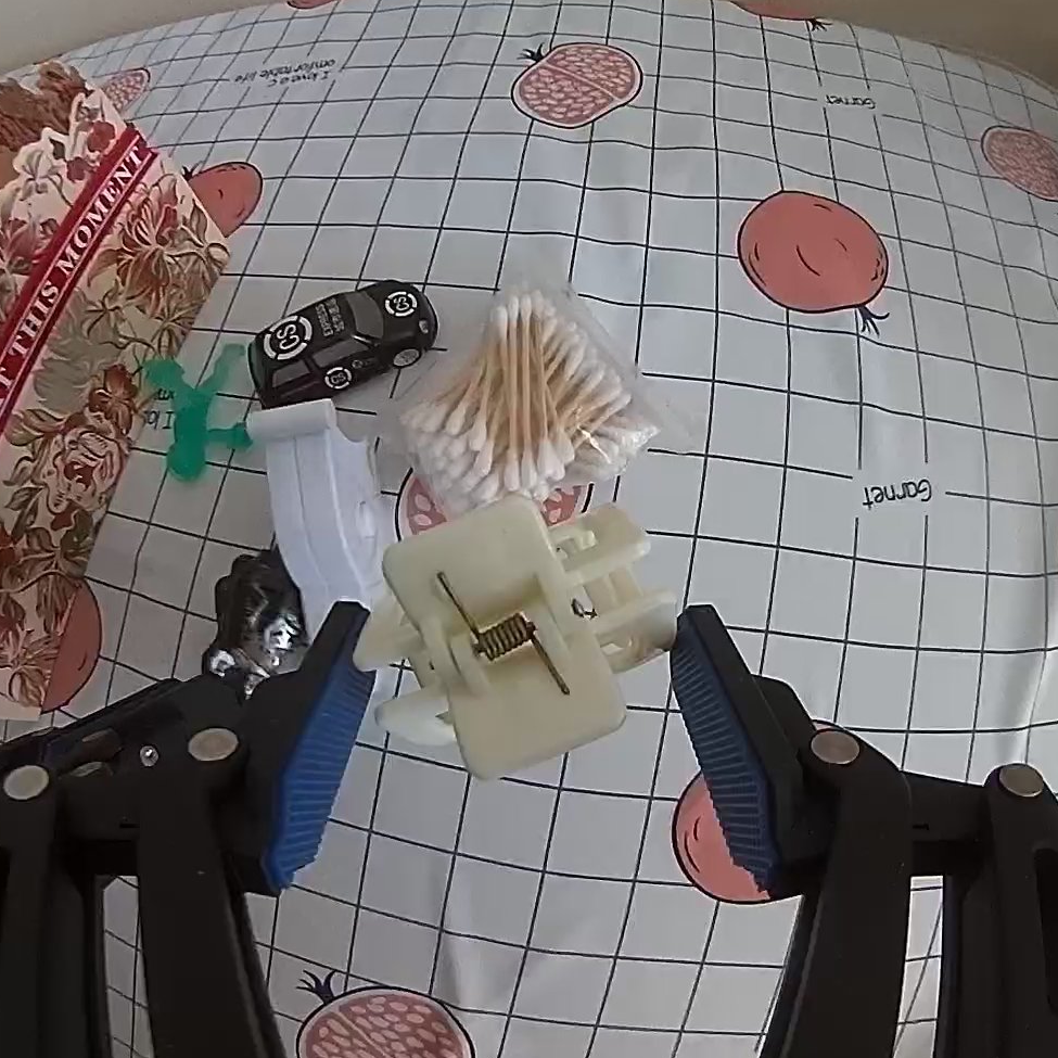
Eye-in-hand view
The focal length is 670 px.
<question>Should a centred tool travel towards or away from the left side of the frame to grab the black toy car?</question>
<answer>Towards.</answer>
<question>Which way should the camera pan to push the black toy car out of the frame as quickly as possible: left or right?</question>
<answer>Right.</answer>
